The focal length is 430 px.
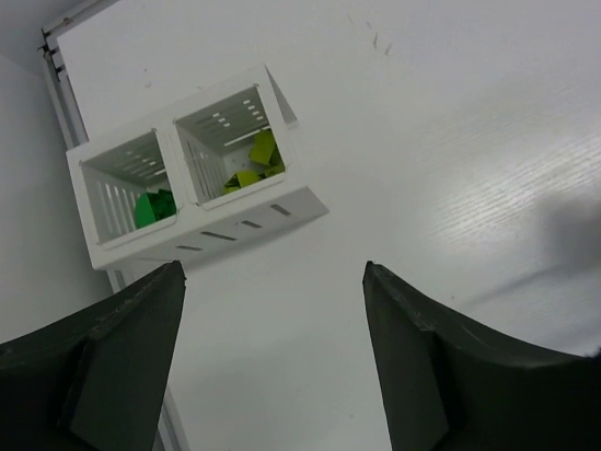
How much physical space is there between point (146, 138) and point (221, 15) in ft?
0.74

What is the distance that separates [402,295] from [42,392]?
81mm

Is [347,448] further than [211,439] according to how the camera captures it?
No

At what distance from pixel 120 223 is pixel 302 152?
0.635 feet

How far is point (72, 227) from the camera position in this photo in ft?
1.90

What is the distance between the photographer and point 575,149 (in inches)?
15.67

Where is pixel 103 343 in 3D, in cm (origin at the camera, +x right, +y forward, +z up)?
(-4.1, 8.7, -2.4)

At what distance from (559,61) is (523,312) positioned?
24.1 centimetres

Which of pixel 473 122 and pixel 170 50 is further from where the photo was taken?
pixel 170 50

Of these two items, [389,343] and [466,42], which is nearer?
[389,343]

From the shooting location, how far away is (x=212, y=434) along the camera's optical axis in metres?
0.43

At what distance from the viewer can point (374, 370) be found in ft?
1.34

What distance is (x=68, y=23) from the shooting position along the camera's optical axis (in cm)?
55.4

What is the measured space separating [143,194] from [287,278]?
162 millimetres

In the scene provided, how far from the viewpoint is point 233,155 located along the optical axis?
1.442 feet

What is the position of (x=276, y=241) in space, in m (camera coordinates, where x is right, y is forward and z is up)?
(-0.025, 0.444, -0.016)

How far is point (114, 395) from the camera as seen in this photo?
0.304 ft

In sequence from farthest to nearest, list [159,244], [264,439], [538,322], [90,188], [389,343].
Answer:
[264,439], [538,322], [90,188], [159,244], [389,343]

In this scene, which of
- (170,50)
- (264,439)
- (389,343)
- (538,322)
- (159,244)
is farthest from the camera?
(170,50)

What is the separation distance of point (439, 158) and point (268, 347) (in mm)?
253

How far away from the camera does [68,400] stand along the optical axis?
74 millimetres

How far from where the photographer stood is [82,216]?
1.147ft

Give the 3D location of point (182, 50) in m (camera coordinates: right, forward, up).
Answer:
(-0.140, 0.500, 0.207)
